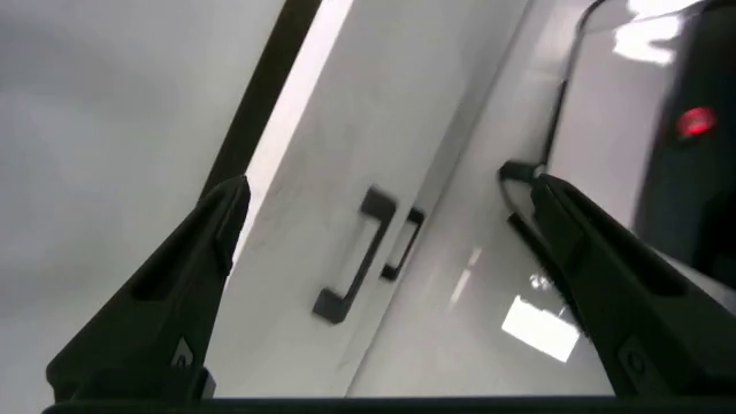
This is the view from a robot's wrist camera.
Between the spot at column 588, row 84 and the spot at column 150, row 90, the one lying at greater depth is the spot at column 588, row 84.
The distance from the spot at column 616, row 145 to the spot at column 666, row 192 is seven centimetres.
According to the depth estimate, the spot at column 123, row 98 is fourteen centimetres from the camera.
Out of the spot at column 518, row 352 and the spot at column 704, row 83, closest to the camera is the spot at column 704, row 83.
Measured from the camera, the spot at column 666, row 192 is thirty-eight centimetres away.
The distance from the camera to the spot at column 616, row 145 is forty centimetres.
